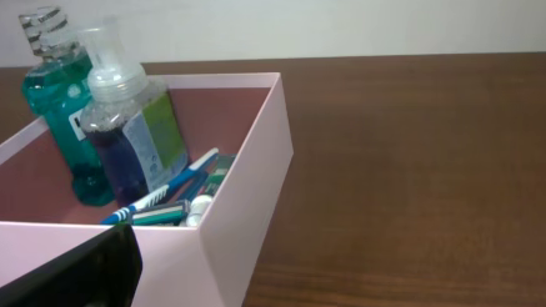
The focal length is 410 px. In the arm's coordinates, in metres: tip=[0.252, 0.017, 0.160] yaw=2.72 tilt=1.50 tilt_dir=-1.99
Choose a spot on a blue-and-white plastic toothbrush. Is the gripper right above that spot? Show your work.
Blue-and-white plastic toothbrush: at (183, 179)
Going straight down, the gripper lands: below the picture
Offset right in the picture ~ -0.154 m
Offset up in the picture ~ 0.227 m
Picture right, in the arm's axes = (cos(yaw), sin(yaw)) = (cos(2.72), sin(2.72)) = (-0.912, 0.409)
Picture up, in the arm's axes = (-sin(yaw), cos(yaw)) = (-0.409, -0.912)
Move = offset right * picture right + offset up * picture up = -0.154 * (-0.912, 0.409) + 0.227 * (-0.409, -0.912) = (0.048, -0.270) m
Goal = tip + move = (0.252, 0.017) + (0.048, -0.270) = (0.300, -0.253) m
Distance to move = sqrt(0.048**2 + (-0.270)**2) = 0.274 m
Lined up (within 0.02 m)? 0.274 >= 0.02, so no
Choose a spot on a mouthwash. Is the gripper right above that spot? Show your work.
Mouthwash: at (55, 90)
Going straight down, the gripper lands: below the picture
Offset right in the picture ~ -0.226 m
Offset up in the picture ~ 0.213 m
Picture right, in the arm's axes = (cos(yaw), sin(yaw)) = (cos(2.72), sin(2.72)) = (-0.912, 0.409)
Picture up, in the arm's axes = (-sin(yaw), cos(yaw)) = (-0.409, -0.912)
Move = offset right * picture right + offset up * picture up = -0.226 * (-0.912, 0.409) + 0.213 * (-0.409, -0.912) = (0.119, -0.287) m
Goal = tip + move = (0.252, 0.017) + (0.119, -0.287) = (0.371, -0.270) m
Distance to move = sqrt(0.119**2 + (-0.287)**2) = 0.311 m
Lined up (within 0.02 m)? 0.311 >= 0.02, so no
